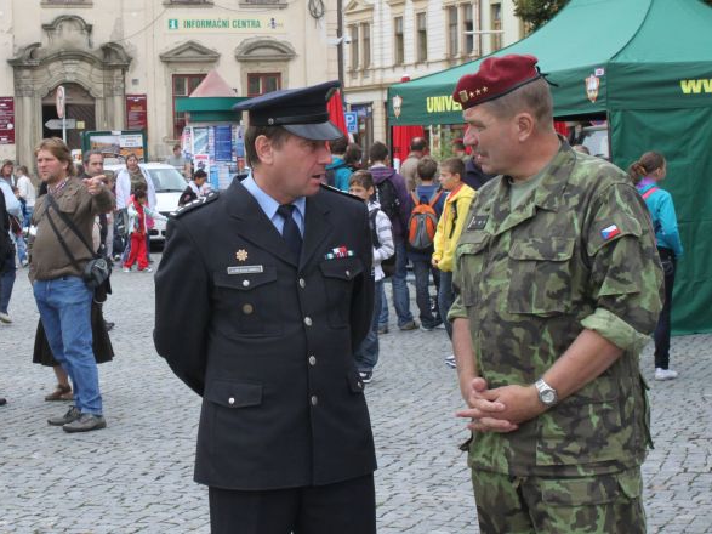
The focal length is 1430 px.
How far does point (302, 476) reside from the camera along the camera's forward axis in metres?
3.99

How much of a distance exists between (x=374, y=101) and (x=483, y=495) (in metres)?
58.5

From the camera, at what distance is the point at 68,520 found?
23.4 ft

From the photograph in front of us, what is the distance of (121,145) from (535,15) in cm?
1430

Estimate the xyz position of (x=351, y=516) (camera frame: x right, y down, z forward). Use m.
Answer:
(-0.01, 0.71, 4.07)

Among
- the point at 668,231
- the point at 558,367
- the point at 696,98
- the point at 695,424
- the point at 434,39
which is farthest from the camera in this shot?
the point at 434,39

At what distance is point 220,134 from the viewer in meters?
31.7

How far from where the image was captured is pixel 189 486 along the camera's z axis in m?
7.79

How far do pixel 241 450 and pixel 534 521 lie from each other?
830 mm

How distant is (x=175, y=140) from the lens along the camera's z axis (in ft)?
157

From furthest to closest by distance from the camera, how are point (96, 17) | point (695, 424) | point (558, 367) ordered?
point (96, 17) > point (695, 424) > point (558, 367)

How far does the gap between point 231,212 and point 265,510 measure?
0.85 metres

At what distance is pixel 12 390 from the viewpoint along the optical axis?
1132cm

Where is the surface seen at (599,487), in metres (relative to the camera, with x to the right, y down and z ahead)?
(0.63, 0.57, 3.72)

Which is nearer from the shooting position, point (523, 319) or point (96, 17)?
point (523, 319)

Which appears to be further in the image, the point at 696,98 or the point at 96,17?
the point at 96,17

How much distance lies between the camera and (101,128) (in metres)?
47.7

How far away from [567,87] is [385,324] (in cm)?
313

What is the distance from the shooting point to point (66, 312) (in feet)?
30.9

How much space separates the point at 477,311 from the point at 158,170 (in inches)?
1058

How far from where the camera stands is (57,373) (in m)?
10.7

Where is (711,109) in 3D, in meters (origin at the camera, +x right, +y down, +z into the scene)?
(3.40, -1.50, 13.72)

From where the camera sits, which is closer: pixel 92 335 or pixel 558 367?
pixel 558 367
